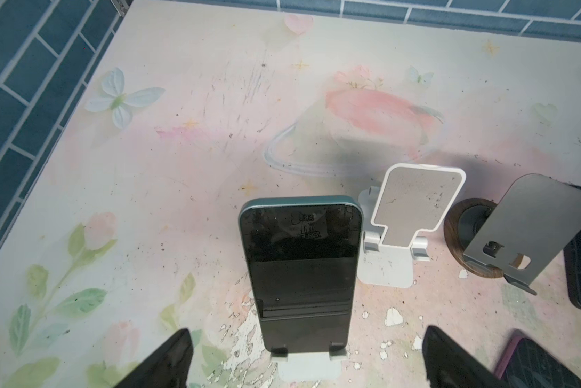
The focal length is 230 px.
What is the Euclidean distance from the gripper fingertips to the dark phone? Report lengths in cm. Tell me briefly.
Around 5.6 cm to the dark phone.
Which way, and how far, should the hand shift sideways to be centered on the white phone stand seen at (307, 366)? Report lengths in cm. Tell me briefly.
Best guess: 0.1 cm to the right.
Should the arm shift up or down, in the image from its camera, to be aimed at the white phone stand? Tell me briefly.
The gripper should go down.
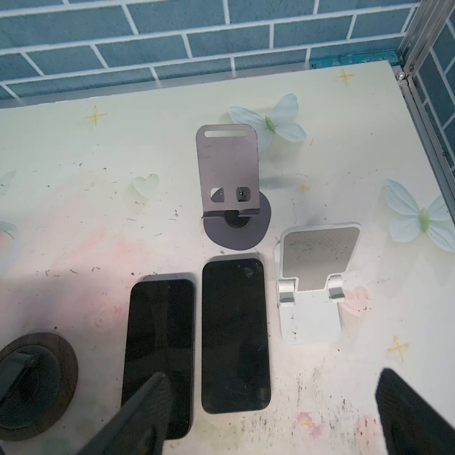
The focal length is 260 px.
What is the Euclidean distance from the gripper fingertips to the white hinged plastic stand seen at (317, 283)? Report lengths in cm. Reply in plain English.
Around 17.4 cm to the white hinged plastic stand seen at (317, 283).
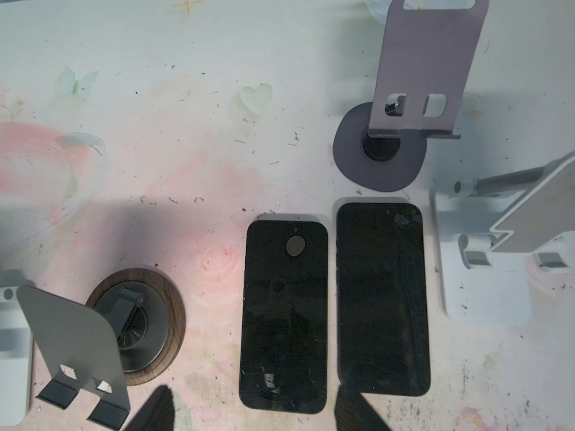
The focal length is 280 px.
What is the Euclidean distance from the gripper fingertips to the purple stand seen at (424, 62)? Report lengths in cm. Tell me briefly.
Around 22.0 cm to the purple stand seen at (424, 62).
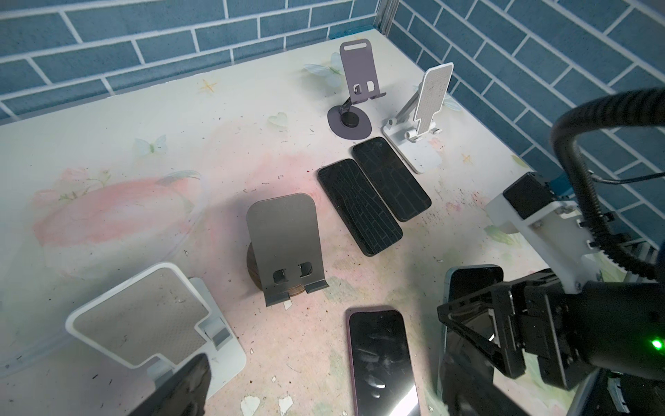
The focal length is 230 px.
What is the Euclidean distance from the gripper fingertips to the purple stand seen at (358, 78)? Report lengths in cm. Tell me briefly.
Around 37.3 cm to the purple stand seen at (358, 78).
